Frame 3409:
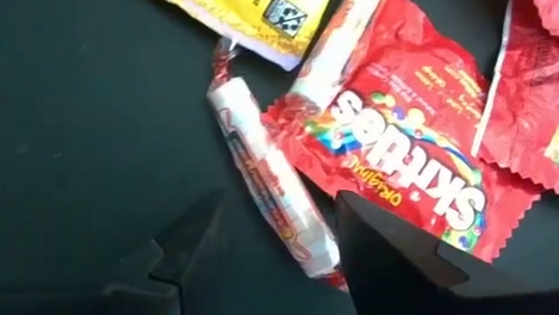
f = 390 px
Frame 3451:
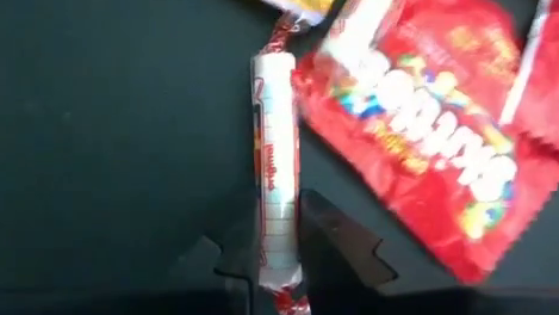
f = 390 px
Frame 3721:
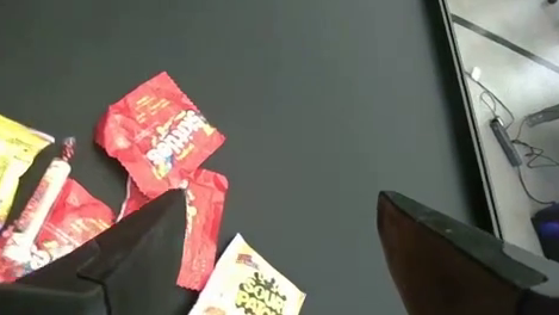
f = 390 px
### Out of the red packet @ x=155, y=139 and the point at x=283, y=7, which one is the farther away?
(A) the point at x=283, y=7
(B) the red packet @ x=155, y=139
(A) the point at x=283, y=7

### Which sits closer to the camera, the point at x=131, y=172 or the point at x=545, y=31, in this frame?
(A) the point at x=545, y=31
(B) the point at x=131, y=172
(B) the point at x=131, y=172

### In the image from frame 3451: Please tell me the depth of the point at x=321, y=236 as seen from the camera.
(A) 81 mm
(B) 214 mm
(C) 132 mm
(A) 81 mm

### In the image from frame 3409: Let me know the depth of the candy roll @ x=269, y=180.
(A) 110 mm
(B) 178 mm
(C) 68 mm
(A) 110 mm

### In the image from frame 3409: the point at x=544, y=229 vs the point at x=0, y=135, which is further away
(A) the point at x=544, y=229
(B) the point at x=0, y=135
(A) the point at x=544, y=229

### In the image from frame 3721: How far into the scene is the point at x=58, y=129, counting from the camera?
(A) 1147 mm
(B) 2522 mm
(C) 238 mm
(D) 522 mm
(C) 238 mm

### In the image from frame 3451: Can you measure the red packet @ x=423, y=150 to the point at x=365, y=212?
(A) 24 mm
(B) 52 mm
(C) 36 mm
(A) 24 mm

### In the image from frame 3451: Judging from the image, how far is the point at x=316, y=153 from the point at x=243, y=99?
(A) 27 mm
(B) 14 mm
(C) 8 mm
(A) 27 mm

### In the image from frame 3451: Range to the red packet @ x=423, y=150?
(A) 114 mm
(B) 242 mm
(A) 114 mm

